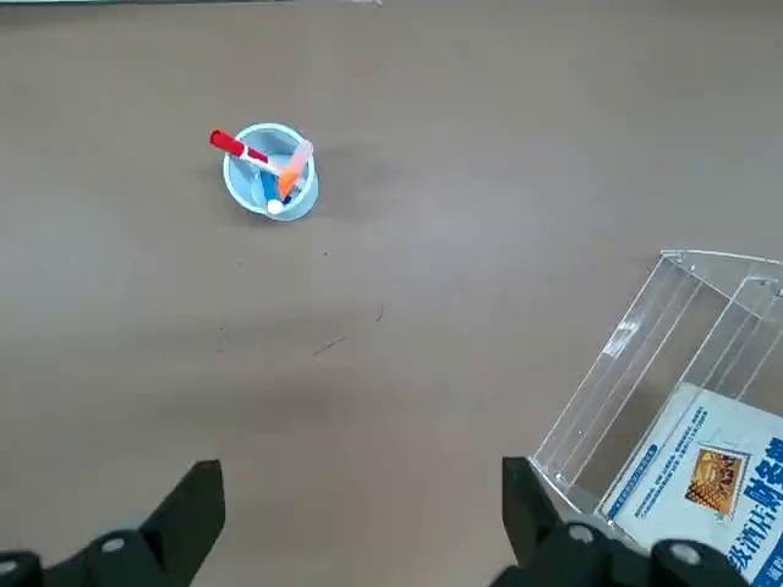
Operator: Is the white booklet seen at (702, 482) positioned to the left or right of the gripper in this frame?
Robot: Pretty sure it's right.
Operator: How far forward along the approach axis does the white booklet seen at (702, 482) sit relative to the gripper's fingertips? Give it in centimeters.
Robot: Something like 27.1 centimeters.
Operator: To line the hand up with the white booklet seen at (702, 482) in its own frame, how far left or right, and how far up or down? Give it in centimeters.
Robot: Shift 29.9 centimeters right and 15.3 centimeters down.
